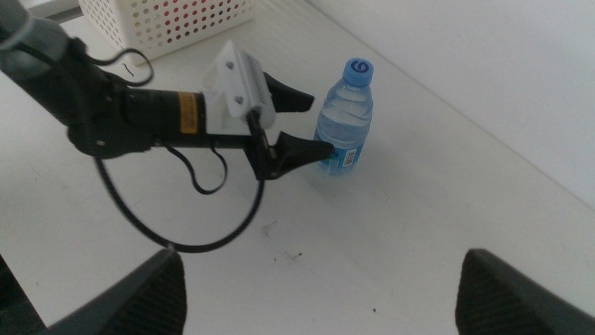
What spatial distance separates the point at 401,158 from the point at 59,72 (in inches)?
17.40

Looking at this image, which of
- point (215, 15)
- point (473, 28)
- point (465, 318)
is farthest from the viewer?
point (215, 15)

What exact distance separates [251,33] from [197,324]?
0.49 meters

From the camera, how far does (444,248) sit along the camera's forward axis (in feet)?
1.81

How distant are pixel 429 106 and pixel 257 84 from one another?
38.5 cm

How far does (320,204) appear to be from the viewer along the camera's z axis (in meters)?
0.56

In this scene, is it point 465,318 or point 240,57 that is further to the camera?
point 240,57

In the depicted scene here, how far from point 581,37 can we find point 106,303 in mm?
589

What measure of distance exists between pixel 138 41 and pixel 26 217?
0.908 ft

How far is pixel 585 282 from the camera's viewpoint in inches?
21.69

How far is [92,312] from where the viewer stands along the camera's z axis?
8.5cm

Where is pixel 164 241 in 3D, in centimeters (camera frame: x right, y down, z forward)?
(-15.0, 8.3, 50.2)

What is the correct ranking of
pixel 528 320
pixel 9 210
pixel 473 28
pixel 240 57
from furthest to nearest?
pixel 473 28
pixel 9 210
pixel 240 57
pixel 528 320

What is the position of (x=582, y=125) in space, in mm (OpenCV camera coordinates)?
(358, -53, 570)

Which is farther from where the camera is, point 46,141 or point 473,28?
point 473,28

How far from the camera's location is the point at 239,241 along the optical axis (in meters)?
0.52

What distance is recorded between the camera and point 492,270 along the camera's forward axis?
0.332ft

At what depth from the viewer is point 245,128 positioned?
0.44 metres

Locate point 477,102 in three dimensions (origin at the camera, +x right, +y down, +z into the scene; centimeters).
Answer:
(26.6, -9.6, 66.9)

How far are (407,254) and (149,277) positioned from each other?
0.48 m

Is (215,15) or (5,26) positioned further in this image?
(215,15)

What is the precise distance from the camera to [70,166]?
547 mm

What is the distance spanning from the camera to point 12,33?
314 mm
